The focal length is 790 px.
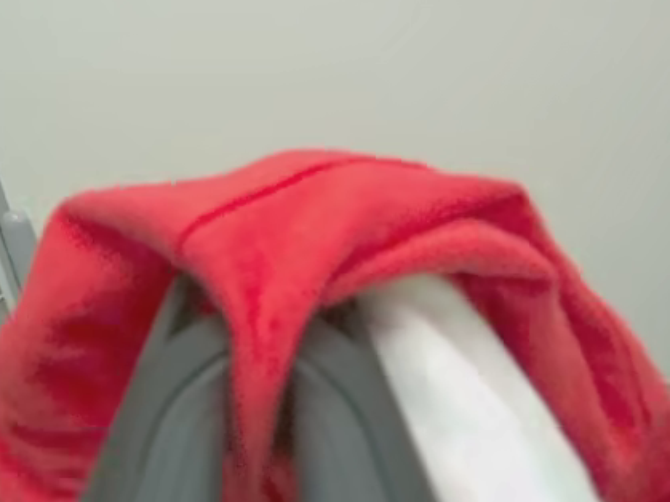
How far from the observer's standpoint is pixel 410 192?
8.6 cm

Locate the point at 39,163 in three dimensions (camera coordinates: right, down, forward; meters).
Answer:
(-0.330, -0.096, 0.841)

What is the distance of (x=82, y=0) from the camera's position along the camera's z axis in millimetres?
712

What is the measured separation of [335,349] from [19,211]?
89.5cm

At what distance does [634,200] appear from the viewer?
657 mm

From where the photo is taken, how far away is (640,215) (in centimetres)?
66.3

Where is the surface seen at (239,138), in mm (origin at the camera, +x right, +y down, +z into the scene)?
(-93, -108, 740)

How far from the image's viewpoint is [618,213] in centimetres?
66.7

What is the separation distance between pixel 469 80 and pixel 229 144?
23.9cm

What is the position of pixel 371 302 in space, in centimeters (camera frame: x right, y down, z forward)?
(0.4, 0.5, 8.4)

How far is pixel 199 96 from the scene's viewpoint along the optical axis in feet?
2.39

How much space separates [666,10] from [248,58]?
1.112 feet

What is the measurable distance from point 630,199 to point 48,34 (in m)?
0.56

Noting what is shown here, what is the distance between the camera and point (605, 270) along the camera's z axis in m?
0.70

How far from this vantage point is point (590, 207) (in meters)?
0.67

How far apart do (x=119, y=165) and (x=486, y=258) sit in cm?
75.7

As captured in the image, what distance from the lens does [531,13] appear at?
599mm
